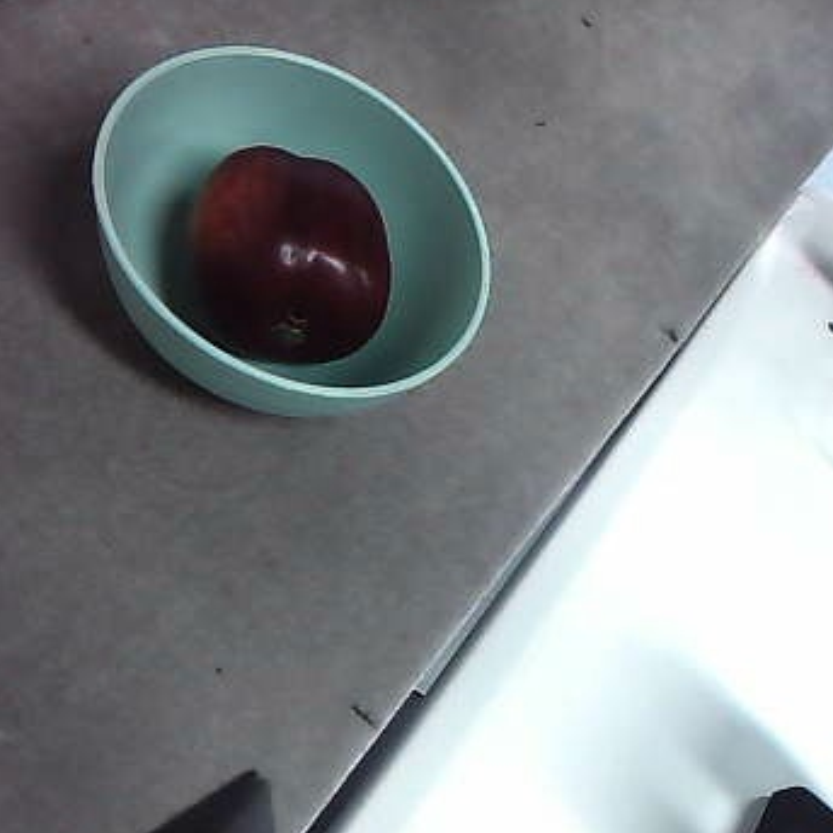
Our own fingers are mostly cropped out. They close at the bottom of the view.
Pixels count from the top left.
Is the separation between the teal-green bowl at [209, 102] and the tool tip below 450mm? Yes.
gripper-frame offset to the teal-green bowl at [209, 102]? Left by 122mm / up by 77mm / forward by 282mm.
